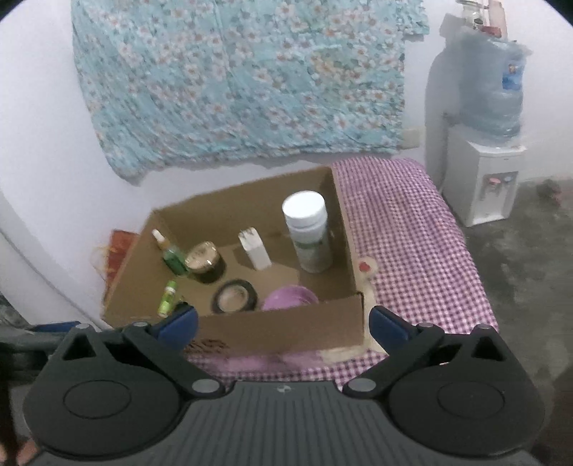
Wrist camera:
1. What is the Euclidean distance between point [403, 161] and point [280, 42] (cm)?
Roughly 57.5 cm.
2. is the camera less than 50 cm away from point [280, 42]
No.
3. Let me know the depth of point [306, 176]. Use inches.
About 14.2 in.
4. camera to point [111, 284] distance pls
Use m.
Around 0.711 m.
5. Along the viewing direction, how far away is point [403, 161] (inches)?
Approximately 19.4 in.
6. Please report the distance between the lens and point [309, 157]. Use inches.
Roughly 39.6 in from the viewpoint.
